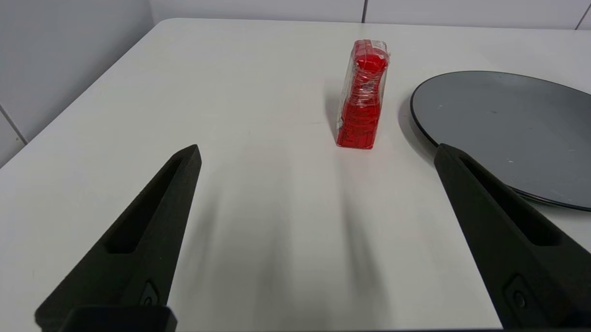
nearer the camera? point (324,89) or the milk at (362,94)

The milk at (362,94) sits closer.

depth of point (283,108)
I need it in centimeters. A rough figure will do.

Around 35 cm.

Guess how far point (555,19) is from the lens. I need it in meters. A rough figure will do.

Looks like 0.58 m.

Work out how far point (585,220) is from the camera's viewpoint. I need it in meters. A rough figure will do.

It's 0.23 m away.

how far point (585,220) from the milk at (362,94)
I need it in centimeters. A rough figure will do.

It's about 20 cm.

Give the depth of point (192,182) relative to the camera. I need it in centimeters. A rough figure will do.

Approximately 11 cm.

